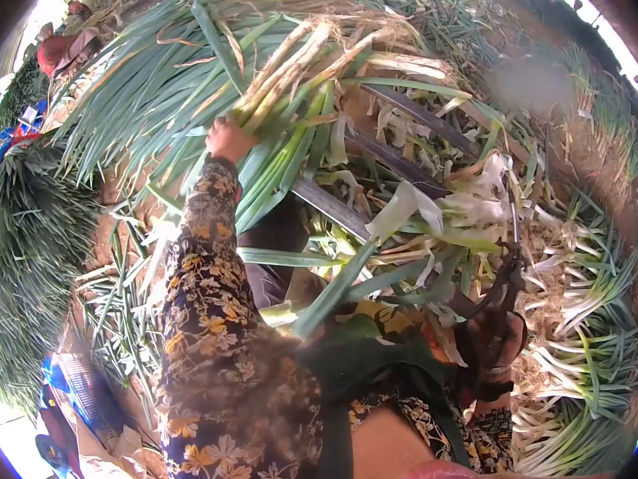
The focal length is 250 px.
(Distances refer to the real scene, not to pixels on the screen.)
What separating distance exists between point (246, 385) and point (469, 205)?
0.516 m

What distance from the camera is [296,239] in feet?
2.459

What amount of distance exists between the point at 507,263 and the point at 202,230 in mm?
457

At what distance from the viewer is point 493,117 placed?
1.682 ft

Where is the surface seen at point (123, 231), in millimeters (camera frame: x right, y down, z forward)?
(-911, -46, 880)

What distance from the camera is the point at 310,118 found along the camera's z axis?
0.494 m

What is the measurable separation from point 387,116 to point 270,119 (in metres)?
0.572

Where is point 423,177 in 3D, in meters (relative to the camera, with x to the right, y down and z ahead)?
(0.232, -0.138, 0.498)

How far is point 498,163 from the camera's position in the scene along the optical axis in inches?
19.03

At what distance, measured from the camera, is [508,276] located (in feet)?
1.018

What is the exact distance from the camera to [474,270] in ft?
2.576

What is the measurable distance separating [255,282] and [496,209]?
1.752 feet

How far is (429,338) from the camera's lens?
49.0cm

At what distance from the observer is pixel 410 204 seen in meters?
0.496

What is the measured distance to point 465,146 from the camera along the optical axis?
51.9 cm

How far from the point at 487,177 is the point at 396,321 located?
1.471 feet

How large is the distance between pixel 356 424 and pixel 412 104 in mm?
662

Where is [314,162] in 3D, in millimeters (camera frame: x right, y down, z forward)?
(-9, -182, 561)
